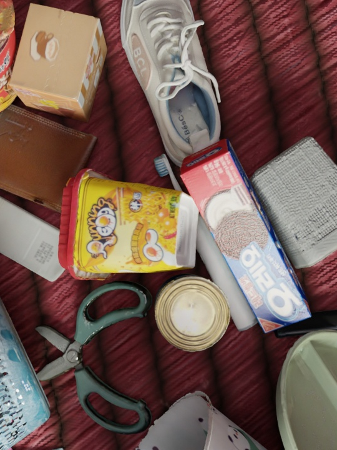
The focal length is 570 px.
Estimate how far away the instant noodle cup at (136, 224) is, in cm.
60.6
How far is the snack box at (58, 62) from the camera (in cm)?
64.2
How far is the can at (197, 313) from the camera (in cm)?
61.2
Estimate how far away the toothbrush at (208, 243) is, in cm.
65.8
